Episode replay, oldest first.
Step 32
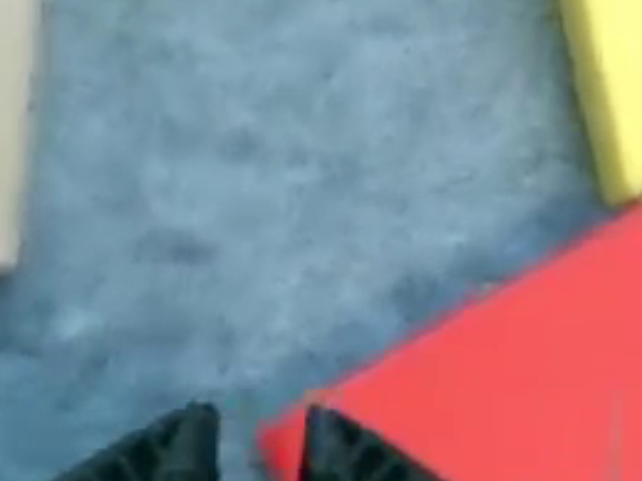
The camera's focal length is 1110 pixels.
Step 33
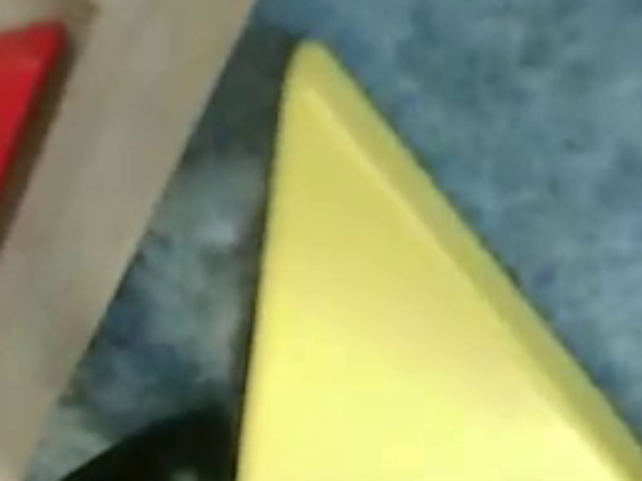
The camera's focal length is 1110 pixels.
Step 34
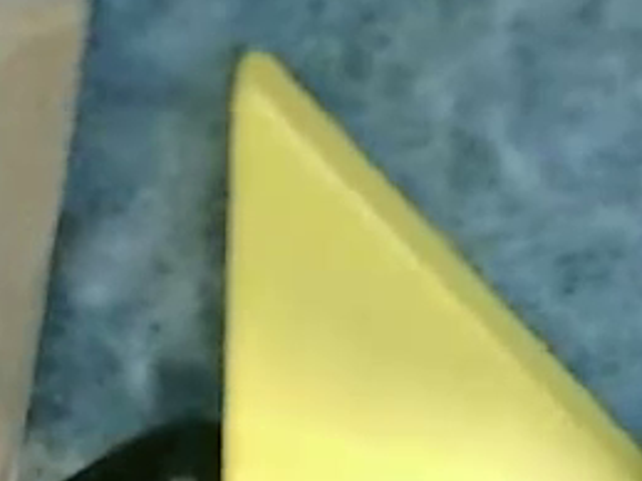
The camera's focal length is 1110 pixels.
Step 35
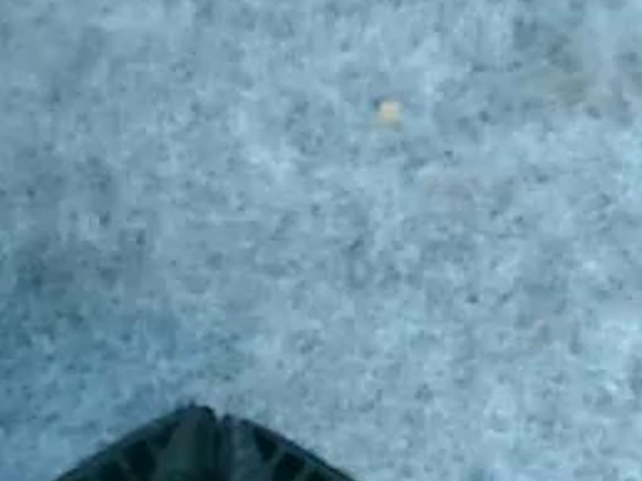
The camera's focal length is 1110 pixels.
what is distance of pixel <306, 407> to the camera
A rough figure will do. Approx. 0.13 meters.
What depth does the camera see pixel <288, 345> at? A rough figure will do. Approx. 0.13 meters.
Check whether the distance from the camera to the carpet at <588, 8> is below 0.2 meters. Yep.
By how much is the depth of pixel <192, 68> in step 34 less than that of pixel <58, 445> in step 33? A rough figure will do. 0.03 meters.
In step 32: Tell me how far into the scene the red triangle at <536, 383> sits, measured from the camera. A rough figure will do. Approx. 0.14 meters.
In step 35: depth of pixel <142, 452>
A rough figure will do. Approx. 0.12 meters.
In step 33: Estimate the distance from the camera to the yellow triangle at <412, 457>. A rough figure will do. Approx. 0.10 meters.
